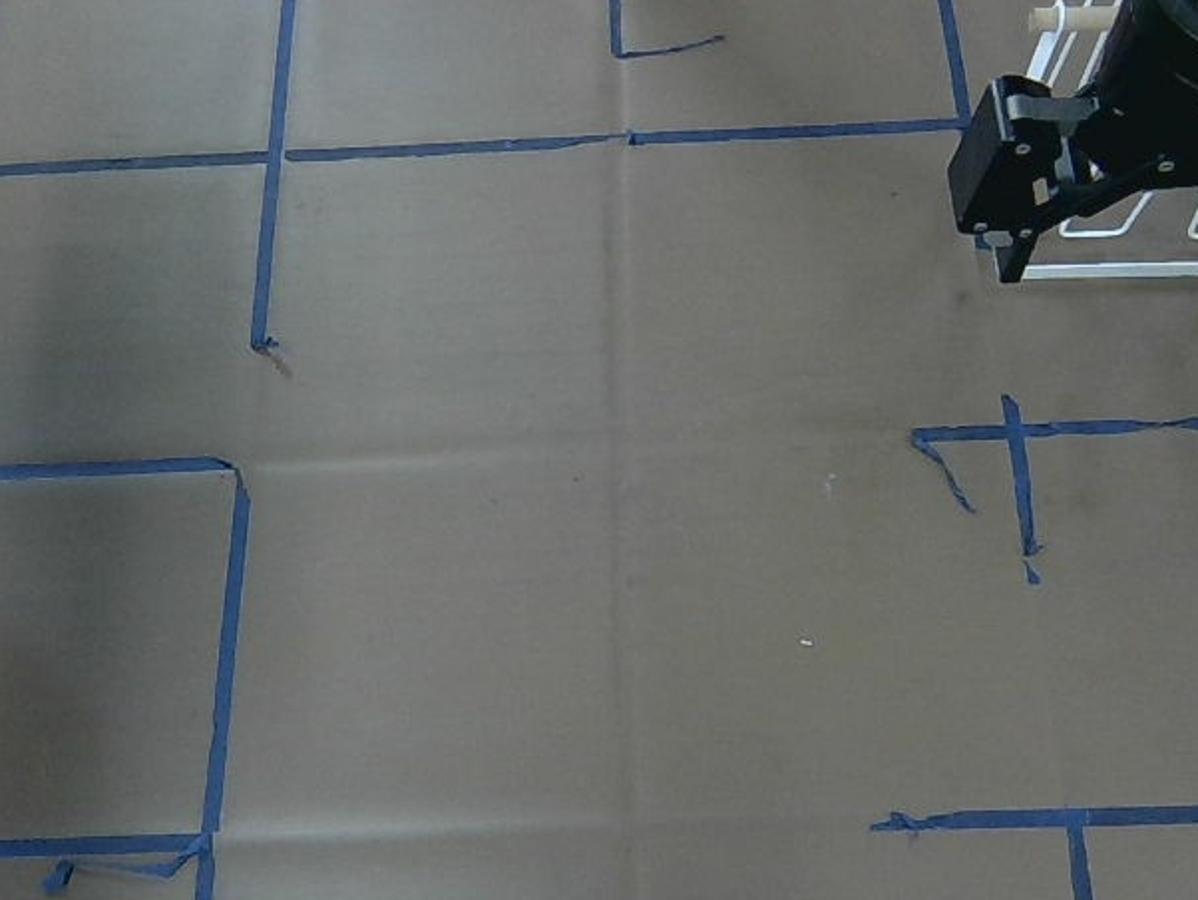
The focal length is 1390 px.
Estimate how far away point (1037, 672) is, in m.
0.810
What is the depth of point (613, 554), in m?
0.856
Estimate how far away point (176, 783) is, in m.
0.810
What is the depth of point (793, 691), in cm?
81.3
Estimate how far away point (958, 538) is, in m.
0.845
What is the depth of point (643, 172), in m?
0.970
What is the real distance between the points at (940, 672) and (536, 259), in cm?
37.8
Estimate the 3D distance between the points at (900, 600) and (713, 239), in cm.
27.9
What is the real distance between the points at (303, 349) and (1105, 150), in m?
0.588
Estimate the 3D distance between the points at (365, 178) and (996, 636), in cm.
52.8
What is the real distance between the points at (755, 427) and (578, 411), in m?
0.114
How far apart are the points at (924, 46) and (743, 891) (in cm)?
60.2
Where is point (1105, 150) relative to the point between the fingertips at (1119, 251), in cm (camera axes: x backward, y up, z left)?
8.6, 2.1, 3.7
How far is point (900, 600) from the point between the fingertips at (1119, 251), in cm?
32.0
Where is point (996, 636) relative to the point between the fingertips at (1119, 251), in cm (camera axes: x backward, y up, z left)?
-26.4, -18.6, -2.7
